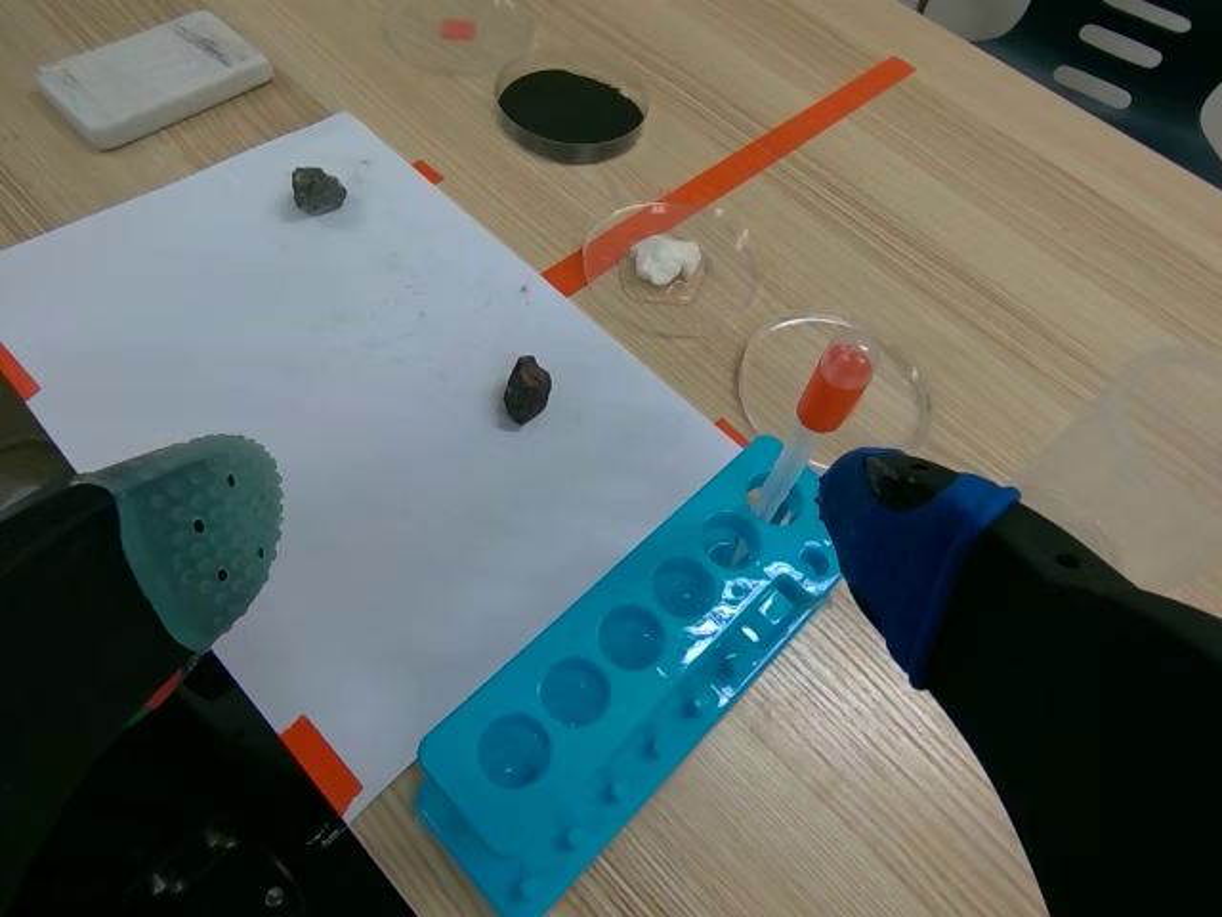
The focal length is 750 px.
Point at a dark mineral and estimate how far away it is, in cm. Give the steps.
Pixel: (527, 390)
Endpoints: (517, 422), (537, 363)
Apparent size = sqrt((537 - 517)^2 + (422 - 363)^2) = 62 px
Real size ≈ 2.7 cm
Depth = focal length * real size / apparent size = 750 * 2.7 / 62 = 32.7 cm
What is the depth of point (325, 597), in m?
0.278
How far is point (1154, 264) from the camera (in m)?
0.431
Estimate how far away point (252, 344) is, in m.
0.328
